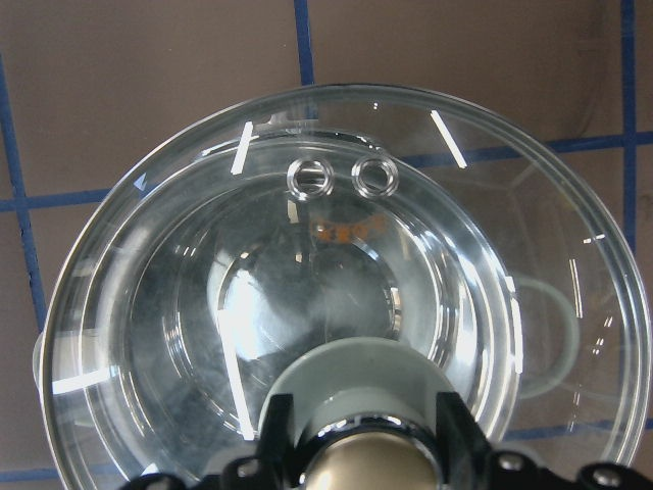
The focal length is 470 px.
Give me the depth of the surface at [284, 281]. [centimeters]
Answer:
Maybe 26.8 cm.
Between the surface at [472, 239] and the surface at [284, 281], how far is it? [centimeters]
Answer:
They're about 10.6 cm apart.
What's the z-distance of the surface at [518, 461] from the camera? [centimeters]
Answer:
The surface at [518, 461] sits about 10.9 cm away.
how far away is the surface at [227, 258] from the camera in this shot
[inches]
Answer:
10.1 in, roughly.
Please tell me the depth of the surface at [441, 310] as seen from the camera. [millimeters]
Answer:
Somewhere near 271 mm.
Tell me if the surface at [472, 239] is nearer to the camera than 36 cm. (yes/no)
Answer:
Yes.
